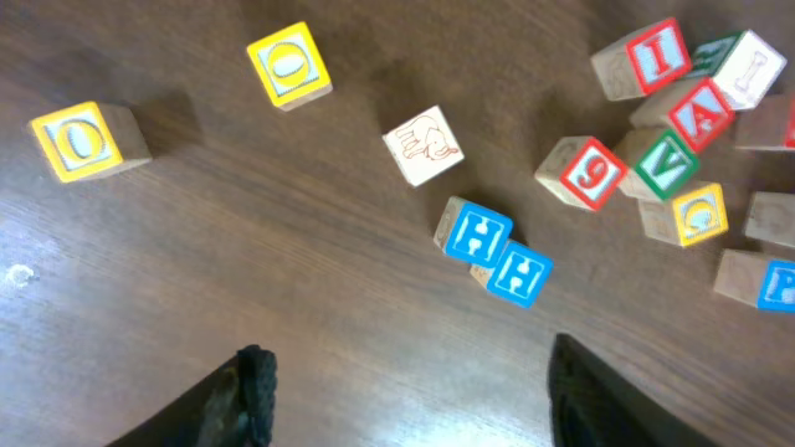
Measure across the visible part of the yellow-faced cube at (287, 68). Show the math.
Actual size ~ 3.0 cm
Edge pixels: (262, 81), (319, 54)
Size in the image = sqrt((319 - 262)**2 + (81 - 54)**2) = 63 px
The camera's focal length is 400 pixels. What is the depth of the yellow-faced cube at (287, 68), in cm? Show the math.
Depth = focal length * actual size / size in the image = 400 * 3.0 / 63 = 19.0 cm
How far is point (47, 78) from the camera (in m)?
0.207
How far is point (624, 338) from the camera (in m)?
0.274
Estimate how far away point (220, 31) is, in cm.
21.3
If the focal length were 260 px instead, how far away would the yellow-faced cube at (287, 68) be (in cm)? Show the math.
Depth = focal length * actual size / size in the image = 260 * 3.0 / 63 = 12.4 cm
